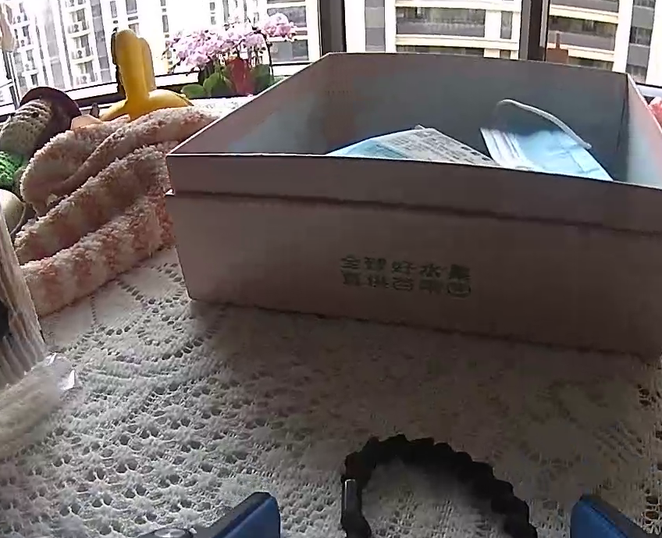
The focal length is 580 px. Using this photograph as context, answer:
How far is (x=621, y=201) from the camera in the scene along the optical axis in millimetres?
171

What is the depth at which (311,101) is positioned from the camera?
1.160ft

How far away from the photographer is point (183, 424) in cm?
19.3

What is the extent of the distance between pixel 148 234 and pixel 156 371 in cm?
9.2

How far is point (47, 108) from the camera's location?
16.06 inches

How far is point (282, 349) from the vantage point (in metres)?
0.221

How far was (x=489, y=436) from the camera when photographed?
17.3cm

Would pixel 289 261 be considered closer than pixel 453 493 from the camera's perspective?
No

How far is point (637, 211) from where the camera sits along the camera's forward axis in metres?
0.171

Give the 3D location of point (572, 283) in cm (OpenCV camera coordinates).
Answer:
(8.3, 0.3, 19.0)

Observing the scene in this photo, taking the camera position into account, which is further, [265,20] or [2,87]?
[2,87]

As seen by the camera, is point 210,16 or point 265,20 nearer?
point 265,20

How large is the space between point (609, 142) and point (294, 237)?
0.231 metres

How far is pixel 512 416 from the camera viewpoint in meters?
0.179

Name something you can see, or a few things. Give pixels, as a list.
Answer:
- white lace cloth (260, 401)
- black braided bracelet (439, 534)

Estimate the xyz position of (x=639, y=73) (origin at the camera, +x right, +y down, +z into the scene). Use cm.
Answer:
(102.6, -72.3, 174.1)

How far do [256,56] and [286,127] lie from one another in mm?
1567

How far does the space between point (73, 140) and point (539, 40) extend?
1.802 meters
